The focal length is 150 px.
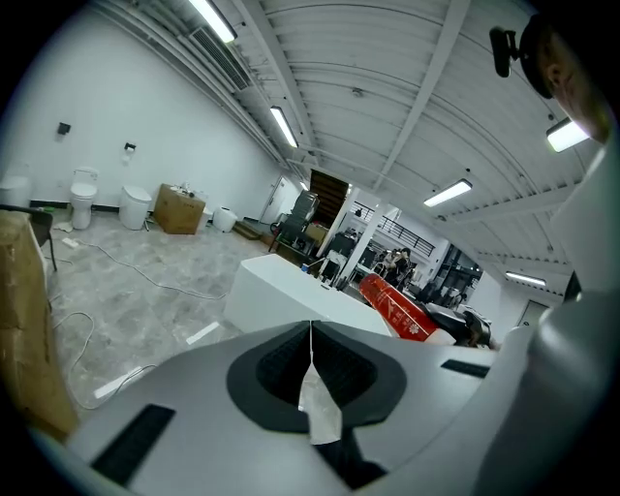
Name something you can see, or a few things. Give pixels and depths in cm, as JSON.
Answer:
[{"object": "bottle", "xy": [397, 304], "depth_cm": 20.7}, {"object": "tub", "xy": [282, 290], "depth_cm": 103.8}]

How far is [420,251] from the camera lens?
6608 mm

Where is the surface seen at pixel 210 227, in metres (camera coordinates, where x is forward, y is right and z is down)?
(3.135, -2.336, -0.554)

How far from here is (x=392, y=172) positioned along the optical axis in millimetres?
2544

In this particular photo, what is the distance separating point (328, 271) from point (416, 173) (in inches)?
106.22

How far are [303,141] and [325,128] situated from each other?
897 millimetres

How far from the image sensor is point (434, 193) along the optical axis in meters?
2.267

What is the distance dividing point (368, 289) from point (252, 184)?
15.489 feet

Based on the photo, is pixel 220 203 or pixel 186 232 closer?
pixel 186 232

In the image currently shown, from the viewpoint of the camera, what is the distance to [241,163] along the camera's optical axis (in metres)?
3.292

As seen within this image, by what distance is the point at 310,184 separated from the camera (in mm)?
4681

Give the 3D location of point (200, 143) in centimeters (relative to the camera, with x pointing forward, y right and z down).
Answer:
(208.7, -209.4, -207.1)

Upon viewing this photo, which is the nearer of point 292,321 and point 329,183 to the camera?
point 292,321

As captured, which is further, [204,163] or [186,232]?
[204,163]

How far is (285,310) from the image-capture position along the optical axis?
3.390 feet

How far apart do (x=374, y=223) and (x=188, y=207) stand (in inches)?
155.83

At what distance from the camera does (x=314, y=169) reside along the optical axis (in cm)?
386.7

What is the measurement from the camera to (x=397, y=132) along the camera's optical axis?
1.556 metres
